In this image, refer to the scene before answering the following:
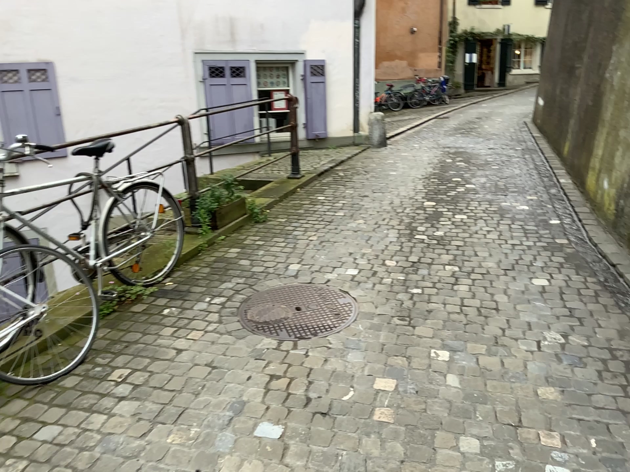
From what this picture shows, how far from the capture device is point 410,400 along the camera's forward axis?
2.24 m

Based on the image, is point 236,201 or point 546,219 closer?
point 546,219

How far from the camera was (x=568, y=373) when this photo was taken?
2.37m

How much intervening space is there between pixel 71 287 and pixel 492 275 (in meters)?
2.64

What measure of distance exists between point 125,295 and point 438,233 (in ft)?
7.72

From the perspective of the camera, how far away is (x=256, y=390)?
7.72 ft

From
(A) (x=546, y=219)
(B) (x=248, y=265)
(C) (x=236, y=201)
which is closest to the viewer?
(B) (x=248, y=265)

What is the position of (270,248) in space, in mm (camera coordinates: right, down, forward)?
(-298, 92, 4012)

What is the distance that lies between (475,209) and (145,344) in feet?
10.1

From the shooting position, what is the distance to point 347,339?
2738 mm

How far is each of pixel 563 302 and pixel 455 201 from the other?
1.99 m

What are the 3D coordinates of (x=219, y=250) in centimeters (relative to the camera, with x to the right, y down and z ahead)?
(-69, 11, 399)

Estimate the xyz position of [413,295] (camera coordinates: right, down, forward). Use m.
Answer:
(0.63, 0.36, 3.17)

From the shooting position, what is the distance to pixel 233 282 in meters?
3.46

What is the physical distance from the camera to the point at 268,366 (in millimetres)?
2537

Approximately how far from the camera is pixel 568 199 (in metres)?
4.68

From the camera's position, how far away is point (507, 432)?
6.68 ft

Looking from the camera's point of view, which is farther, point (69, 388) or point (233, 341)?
point (233, 341)

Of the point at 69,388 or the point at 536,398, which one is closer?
the point at 536,398

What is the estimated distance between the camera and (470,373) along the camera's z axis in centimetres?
240

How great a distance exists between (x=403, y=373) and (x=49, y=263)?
76.0 inches

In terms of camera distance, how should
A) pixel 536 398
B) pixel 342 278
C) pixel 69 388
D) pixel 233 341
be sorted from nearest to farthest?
pixel 536 398
pixel 69 388
pixel 233 341
pixel 342 278

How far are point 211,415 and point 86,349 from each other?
917mm
